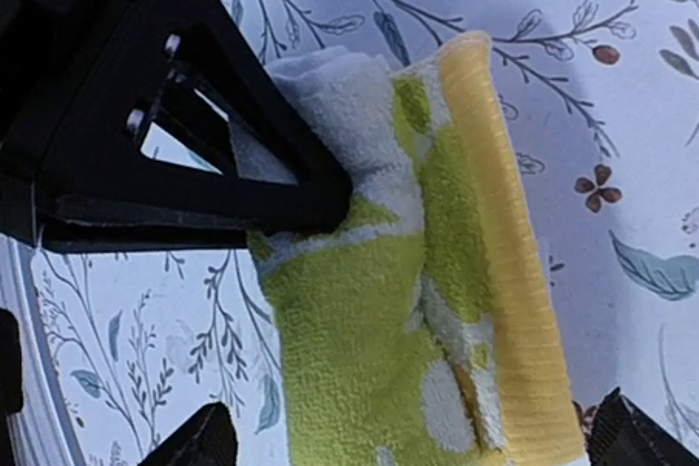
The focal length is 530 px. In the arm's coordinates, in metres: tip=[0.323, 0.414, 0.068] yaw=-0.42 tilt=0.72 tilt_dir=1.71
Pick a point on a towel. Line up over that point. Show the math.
Towel: at (423, 366)
Going straight down, the gripper lands at: (471, 386)
Error right in the image: about -0.010 m
Error up in the image: about 0.005 m
Image right, in the arm's axes = (cos(yaw), sin(yaw)) = (cos(-0.42), sin(-0.42)) = (0.913, -0.408)
Image up, in the arm's axes = (-sin(yaw), cos(yaw)) = (0.408, 0.913)
Move = error right * image right + error up * image up = -0.010 * (0.913, -0.408) + 0.005 * (0.408, 0.913) = (-0.007, 0.009) m
Goal = tip + move = (0.323, 0.414) + (-0.007, 0.009) = (0.316, 0.423) m
Length of the move = sqrt((-0.007)^2 + 0.009^2) = 0.011 m
Lined up before the move (within 0.02 m)? 0.011 < 0.02, so yes
